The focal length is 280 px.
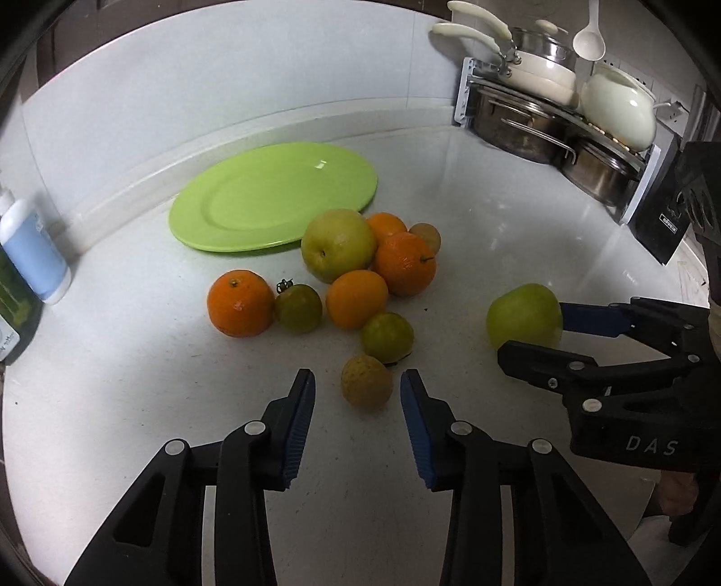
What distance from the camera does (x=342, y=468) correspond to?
12.0 cm

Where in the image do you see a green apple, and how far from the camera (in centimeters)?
(526, 317), 12.7 centimeters

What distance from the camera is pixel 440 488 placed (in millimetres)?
62

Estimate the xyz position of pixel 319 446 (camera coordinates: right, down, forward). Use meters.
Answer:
(-0.020, 0.071, 0.127)

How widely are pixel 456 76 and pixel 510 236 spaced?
442 mm

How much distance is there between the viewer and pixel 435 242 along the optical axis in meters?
0.196

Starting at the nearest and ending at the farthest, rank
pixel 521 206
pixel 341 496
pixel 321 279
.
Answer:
1. pixel 341 496
2. pixel 321 279
3. pixel 521 206

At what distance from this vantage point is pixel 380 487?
114 millimetres

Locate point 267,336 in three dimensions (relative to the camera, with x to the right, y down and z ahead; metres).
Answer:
(-0.056, 0.019, 0.166)

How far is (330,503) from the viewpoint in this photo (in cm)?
10.8

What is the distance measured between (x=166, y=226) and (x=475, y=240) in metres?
0.316

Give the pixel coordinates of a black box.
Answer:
[662, 212]

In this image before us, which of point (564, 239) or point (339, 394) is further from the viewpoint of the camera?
point (564, 239)

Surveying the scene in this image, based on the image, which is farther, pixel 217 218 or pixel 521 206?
pixel 521 206

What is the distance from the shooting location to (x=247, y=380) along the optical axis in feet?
0.483

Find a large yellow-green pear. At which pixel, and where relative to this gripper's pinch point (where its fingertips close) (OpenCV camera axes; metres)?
(338, 244), offset (-0.011, -0.072, 0.031)

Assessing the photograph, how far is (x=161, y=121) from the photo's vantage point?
0.213m

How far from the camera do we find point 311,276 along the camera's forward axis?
0.196m

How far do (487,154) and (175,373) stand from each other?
20.10 inches

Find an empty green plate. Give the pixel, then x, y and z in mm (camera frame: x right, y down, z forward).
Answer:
[271,197], at (-87, -109, 254)

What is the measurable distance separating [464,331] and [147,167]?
389mm
